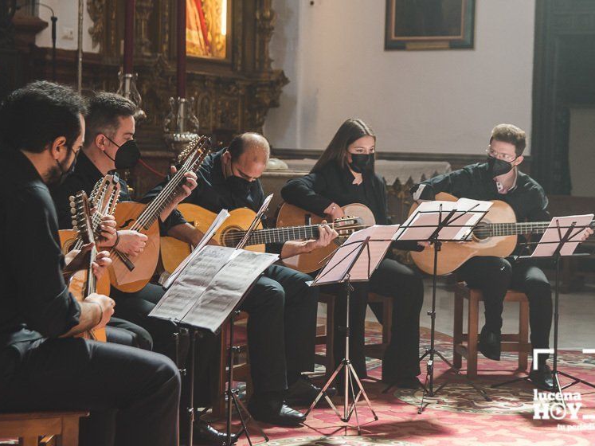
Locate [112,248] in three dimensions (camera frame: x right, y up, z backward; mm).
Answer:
(-784, -110, -3666)

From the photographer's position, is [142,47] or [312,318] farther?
[142,47]

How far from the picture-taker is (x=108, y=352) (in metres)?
2.60

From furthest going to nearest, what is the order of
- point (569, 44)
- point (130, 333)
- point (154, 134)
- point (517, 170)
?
point (569, 44)
point (154, 134)
point (517, 170)
point (130, 333)

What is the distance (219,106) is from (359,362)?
4.58 meters

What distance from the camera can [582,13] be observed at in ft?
31.4

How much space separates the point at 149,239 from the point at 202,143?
1.75ft

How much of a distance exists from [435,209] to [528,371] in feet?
5.37

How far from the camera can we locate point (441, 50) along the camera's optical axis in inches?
375

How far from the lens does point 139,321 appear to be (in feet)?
12.6

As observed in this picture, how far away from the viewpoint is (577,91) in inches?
464

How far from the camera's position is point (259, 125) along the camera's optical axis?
30.8 ft

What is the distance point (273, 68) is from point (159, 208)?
5.92 metres

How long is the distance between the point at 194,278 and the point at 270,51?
6851 mm

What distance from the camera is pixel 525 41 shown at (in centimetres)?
936

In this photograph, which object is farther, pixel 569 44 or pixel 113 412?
pixel 569 44

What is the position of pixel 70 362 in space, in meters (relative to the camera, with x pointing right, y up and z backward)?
(-0.66, -0.41, -2.53)

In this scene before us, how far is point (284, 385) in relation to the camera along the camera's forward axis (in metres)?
4.15

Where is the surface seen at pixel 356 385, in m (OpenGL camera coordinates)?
(0.33, -0.90, -4.79)

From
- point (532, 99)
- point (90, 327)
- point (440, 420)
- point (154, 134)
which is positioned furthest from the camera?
point (532, 99)

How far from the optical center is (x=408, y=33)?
9611 mm

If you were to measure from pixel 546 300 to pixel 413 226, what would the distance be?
50.6 inches

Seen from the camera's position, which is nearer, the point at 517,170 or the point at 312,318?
the point at 312,318
